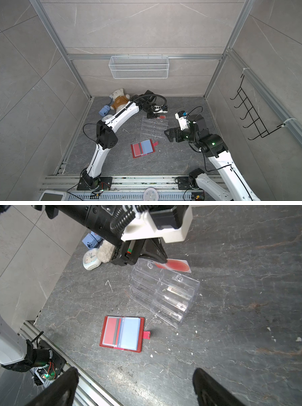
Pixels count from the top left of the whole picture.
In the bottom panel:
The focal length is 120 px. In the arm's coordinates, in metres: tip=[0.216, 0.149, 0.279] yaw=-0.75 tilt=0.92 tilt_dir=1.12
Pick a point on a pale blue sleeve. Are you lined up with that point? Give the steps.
Pale blue sleeve: at (129, 332)
Spot straight below the gripper: (169, 362)
Error right in the image ≈ -0.119 m
Error up in the image ≈ 0.086 m
Image right, in the arm's axes = (cos(yaw), sin(yaw)) = (cos(-0.75), sin(-0.75)) = (0.732, -0.682)
Image up, in the arm's axes = (-sin(yaw), cos(yaw)) = (0.682, 0.732)
Move = error right × image right + error up × image up = -0.119 × (0.732, -0.682) + 0.086 × (0.682, 0.732) = (-0.028, 0.144) m
Goal = tip + move = (0.216, 0.149) + (-0.028, 0.144) = (0.188, 0.293) m
Length of the move = √((-0.028)² + 0.144²) = 0.147 m
Lined up (within 0.02 m)? 0.147 ≥ 0.02, so no
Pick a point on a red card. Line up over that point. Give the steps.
Red card: at (111, 331)
Spot straight below the gripper: (169, 362)
Error right in the image ≈ -0.192 m
Error up in the image ≈ 0.095 m
Image right, in the arm's axes = (cos(yaw), sin(yaw)) = (cos(-0.75), sin(-0.75)) = (0.732, -0.682)
Image up, in the arm's axes = (-sin(yaw), cos(yaw)) = (0.682, 0.732)
Move = error right × image right + error up × image up = -0.192 × (0.732, -0.682) + 0.095 × (0.682, 0.732) = (-0.076, 0.200) m
Goal = tip + move = (0.216, 0.149) + (-0.076, 0.200) = (0.140, 0.349) m
Length of the move = √((-0.076)² + 0.200²) = 0.214 m
Lined up already (within 0.02 m)? 0.214 ≥ 0.02, so no
